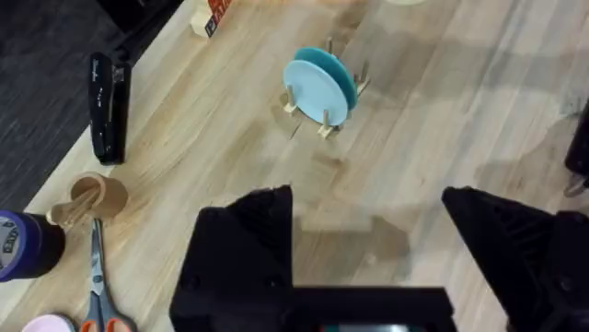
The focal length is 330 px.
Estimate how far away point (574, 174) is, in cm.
49.3
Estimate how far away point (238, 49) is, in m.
0.589
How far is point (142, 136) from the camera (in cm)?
55.6
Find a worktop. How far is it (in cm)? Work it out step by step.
Position in the image: (442, 138)
Endpoints: (60, 165), (562, 165)
Size in the image = 562 − 60 = 502 px
Physical size ≈ 78.6 cm
Distance from the camera = focal length × physical size ÷ size in the image = 330 × 78.6 ÷ 502 = 51.7 cm
